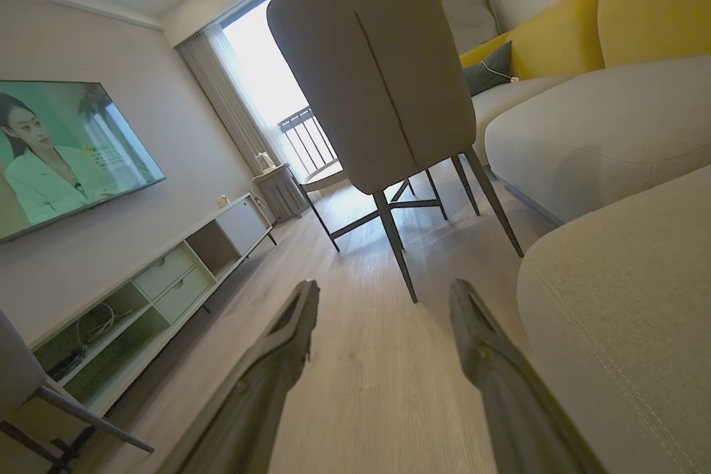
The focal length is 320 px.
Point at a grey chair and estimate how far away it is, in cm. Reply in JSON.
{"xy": [382, 93], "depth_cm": 85.2}
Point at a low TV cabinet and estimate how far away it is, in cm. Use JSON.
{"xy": [170, 284], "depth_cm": 174.8}
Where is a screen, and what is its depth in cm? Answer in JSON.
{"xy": [45, 144], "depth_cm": 181.4}
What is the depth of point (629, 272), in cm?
34.1
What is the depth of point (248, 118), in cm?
376.4
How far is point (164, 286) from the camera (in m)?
1.707
